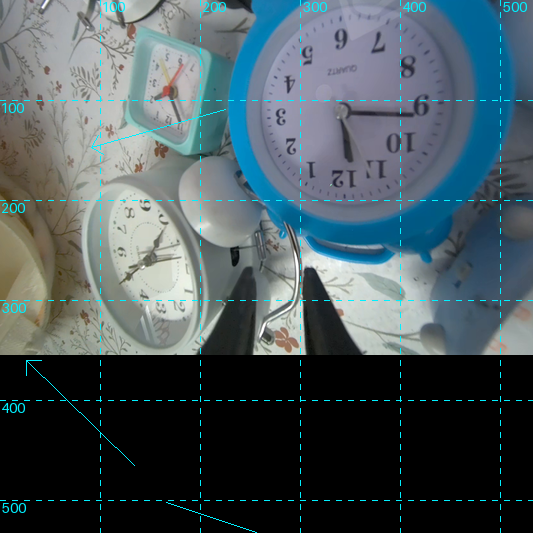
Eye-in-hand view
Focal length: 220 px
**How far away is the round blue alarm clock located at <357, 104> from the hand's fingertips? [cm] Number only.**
7.8

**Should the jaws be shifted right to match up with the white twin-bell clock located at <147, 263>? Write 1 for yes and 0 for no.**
0

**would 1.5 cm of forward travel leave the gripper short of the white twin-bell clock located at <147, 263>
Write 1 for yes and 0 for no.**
1

